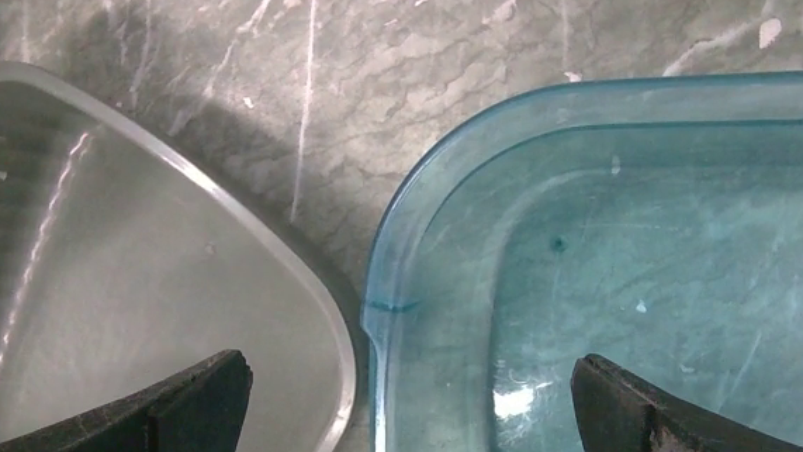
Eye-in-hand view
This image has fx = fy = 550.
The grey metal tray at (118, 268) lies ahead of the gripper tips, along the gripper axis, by 143 mm.
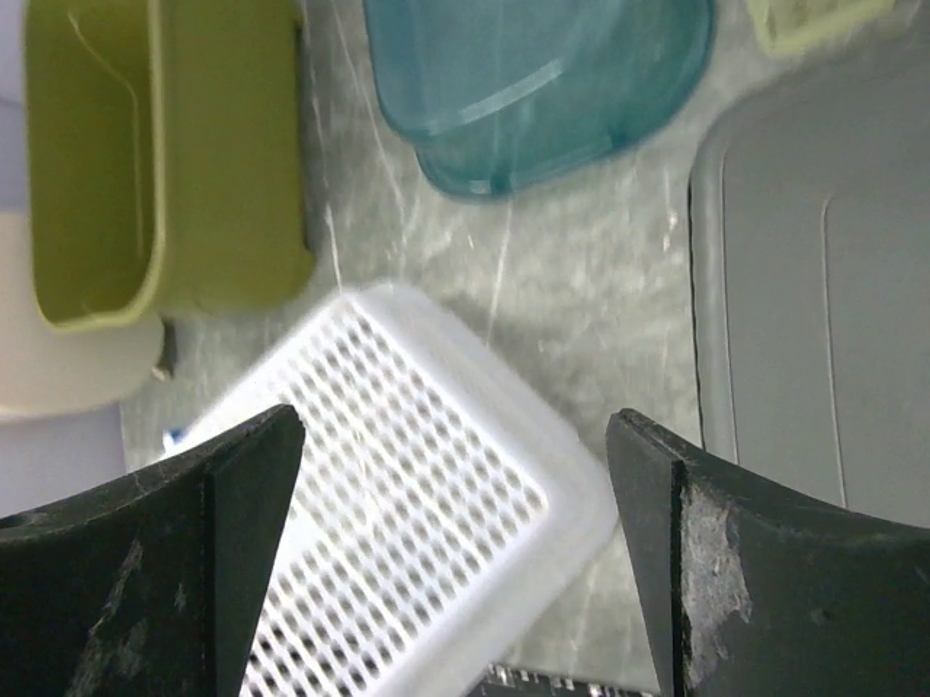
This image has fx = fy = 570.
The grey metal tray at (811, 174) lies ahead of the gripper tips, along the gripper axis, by 162 mm.
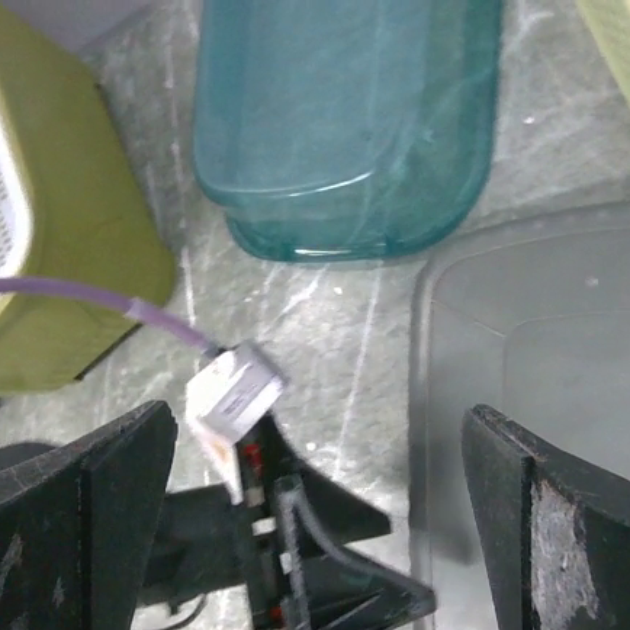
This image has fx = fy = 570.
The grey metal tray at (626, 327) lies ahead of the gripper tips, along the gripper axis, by 124 mm.
